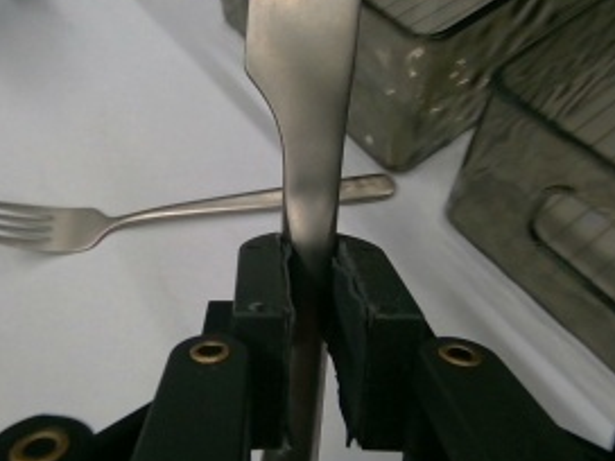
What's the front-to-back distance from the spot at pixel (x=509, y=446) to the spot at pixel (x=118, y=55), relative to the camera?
About 22.0 cm.

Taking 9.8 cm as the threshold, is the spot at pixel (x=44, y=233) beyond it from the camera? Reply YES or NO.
YES.

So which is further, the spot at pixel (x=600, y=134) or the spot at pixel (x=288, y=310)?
The spot at pixel (x=600, y=134).

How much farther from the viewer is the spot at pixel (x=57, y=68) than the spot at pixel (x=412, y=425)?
About 19.7 cm.

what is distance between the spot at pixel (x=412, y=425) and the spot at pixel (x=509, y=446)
About 2.2 cm.

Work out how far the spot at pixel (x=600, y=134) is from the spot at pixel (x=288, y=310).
About 21.7 cm.

